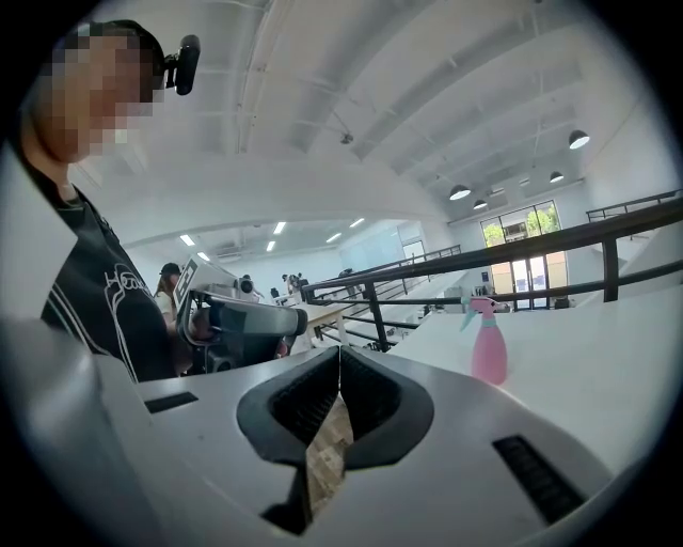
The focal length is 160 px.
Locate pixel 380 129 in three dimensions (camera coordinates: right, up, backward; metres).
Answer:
(0.866, 3.174, -2.915)

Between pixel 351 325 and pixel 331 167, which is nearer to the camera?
pixel 351 325

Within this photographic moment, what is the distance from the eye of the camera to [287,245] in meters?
6.85

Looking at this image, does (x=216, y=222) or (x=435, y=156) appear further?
(x=435, y=156)

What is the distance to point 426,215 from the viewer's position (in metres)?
5.41

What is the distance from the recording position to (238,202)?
227.9 cm

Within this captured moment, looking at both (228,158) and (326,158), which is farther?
(326,158)

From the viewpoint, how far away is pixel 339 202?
3407 mm

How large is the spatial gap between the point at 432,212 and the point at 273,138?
590.4 cm

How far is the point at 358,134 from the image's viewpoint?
3.00m

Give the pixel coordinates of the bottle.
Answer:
[490,344]

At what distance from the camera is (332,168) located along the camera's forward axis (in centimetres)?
332.0

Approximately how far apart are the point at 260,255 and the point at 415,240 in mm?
6737

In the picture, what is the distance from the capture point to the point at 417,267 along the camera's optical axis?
923mm

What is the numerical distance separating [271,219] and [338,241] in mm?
5183

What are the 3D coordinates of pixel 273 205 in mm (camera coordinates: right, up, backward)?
(-1205, 1139, -2609)

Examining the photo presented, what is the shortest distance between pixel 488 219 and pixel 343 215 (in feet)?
22.93

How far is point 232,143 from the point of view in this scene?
1.95 metres
